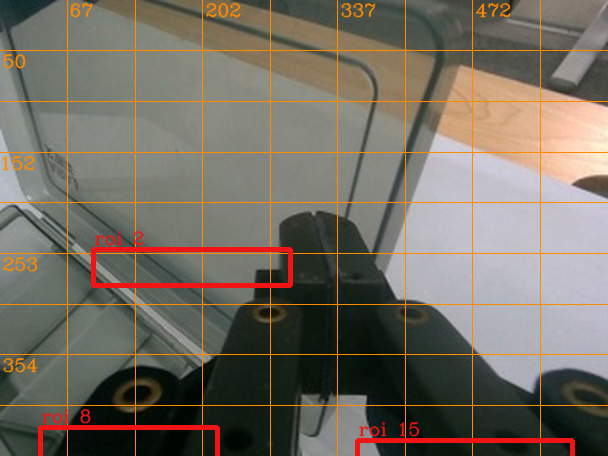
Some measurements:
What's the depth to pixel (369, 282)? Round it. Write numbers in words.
Eight centimetres.

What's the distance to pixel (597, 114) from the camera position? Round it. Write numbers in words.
Thirty centimetres.

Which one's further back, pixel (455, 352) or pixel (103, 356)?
Pixel (103, 356).

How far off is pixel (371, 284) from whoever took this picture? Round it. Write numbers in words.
Eight centimetres.

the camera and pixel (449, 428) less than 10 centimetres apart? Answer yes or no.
Yes.

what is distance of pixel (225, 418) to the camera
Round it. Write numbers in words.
Five centimetres.

